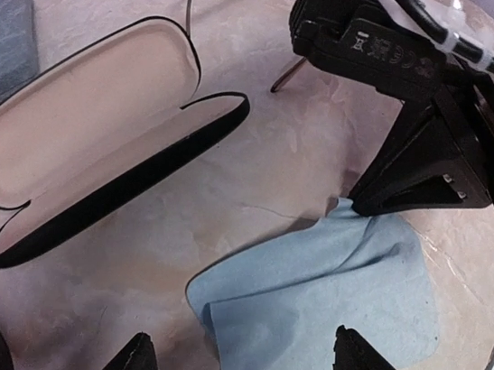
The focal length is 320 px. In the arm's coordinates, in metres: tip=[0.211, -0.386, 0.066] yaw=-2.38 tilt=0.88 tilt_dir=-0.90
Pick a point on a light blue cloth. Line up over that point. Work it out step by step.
Light blue cloth: at (274, 302)
Spot straight below the gripper: (233, 339)
Offset right in the image: about 0.021 m
Offset up in the image: about 0.020 m
Image right, in the arm's axes = (cos(yaw), sin(yaw)) = (cos(-2.38), sin(-2.38)) = (-0.724, -0.690)
Image up, in the arm's axes = (-sin(yaw), cos(yaw)) = (0.690, -0.724)
Move = offset right * image right + offset up * image up = 0.021 * (-0.724, -0.690) + 0.020 * (0.690, -0.724) = (-0.001, -0.029) m
Target = tip + move = (0.211, -0.386) + (-0.001, -0.029) = (0.210, -0.415) m
Length of the move = sqrt((-0.001)^2 + (-0.029)^2) = 0.029 m
Lined up before the move (within 0.02 m)? 0.029 >= 0.02, so no
